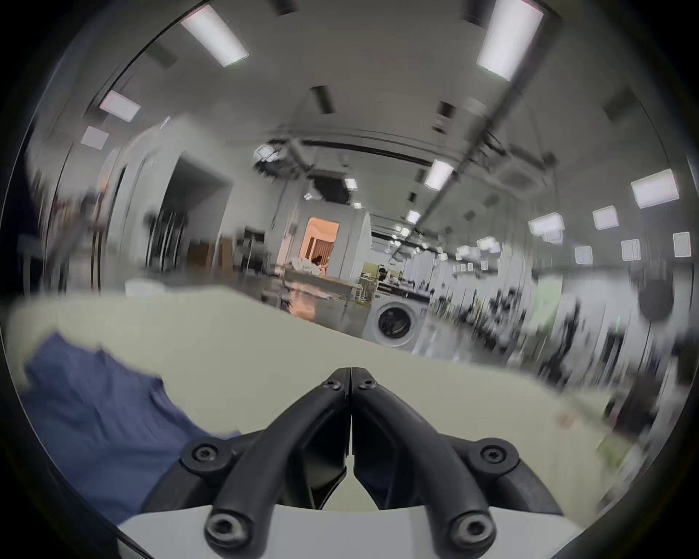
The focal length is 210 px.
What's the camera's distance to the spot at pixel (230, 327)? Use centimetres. 62.8 cm
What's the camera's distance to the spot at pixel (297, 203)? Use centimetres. 668.4 cm
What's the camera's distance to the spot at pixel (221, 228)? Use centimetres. 469.1 cm
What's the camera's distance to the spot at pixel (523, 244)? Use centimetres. 553.6 cm
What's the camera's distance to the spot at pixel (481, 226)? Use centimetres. 761.5 cm
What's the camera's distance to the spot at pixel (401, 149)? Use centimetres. 553.9 cm
